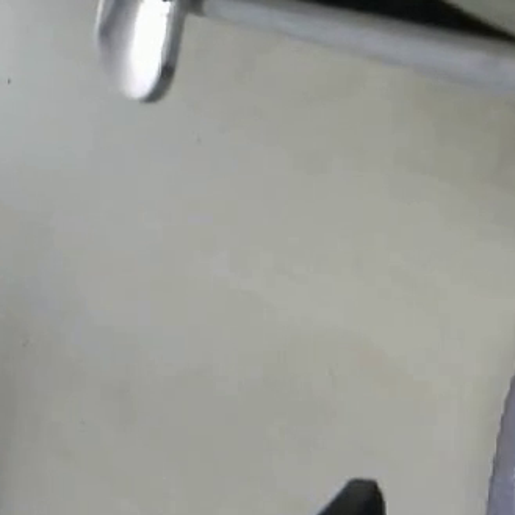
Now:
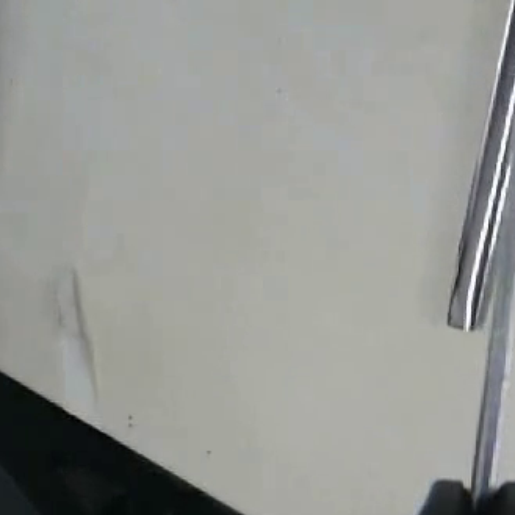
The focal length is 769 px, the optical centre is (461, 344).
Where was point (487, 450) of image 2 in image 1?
out of view
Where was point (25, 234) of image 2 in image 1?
out of view
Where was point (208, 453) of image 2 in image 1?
out of view
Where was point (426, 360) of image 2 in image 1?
out of view
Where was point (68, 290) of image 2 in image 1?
out of view
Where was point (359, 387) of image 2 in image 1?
out of view
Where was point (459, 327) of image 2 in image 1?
out of view
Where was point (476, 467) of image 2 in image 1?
out of view
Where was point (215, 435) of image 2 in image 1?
out of view
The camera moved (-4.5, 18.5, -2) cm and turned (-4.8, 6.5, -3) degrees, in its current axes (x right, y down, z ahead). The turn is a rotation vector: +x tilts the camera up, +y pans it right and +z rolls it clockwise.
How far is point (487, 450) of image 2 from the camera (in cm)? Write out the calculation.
Same point in image 1: out of view, so can't triangulate
Estimated depth ≈ 23.0 cm
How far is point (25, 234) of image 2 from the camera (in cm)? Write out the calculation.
Same point in image 1: out of view, so can't triangulate
Estimated depth ≈ 32.4 cm
